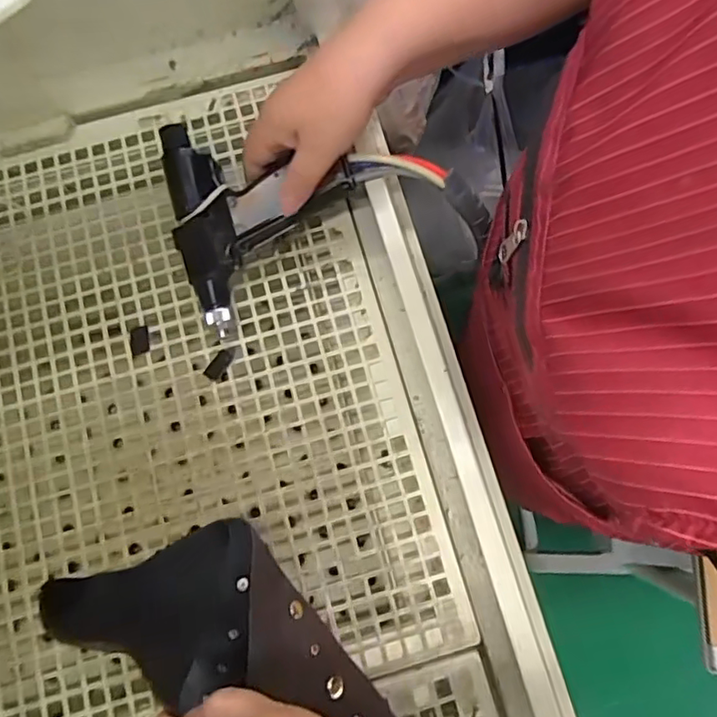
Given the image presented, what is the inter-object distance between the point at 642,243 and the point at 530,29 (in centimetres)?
21.3

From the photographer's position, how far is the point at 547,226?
0.830 ft

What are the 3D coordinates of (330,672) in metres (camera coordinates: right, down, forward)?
(-0.016, 0.180, 0.354)

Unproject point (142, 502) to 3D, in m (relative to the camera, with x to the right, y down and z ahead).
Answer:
(-0.147, 0.096, 0.406)

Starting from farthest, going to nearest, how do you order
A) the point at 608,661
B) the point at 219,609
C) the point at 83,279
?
1. the point at 608,661
2. the point at 83,279
3. the point at 219,609

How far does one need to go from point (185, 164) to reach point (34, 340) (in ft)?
0.554

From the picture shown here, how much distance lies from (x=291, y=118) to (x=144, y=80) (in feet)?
0.621

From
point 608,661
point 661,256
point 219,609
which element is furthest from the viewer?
point 608,661

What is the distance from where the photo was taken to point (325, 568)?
39.9cm

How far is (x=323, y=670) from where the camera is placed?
351 millimetres

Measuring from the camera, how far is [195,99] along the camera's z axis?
0.450 m

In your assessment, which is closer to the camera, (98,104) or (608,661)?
(98,104)

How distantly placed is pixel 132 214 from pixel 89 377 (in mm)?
126

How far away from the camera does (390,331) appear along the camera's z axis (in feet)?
1.388

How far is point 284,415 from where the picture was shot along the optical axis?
0.413 meters

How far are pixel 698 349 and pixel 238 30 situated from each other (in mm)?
436

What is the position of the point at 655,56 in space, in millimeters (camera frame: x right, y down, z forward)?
(110, -113, 204)

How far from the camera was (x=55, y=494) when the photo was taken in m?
0.407

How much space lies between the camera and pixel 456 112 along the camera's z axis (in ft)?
2.181

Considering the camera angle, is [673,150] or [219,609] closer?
[673,150]

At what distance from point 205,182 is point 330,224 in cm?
9.5

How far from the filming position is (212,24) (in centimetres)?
44.8
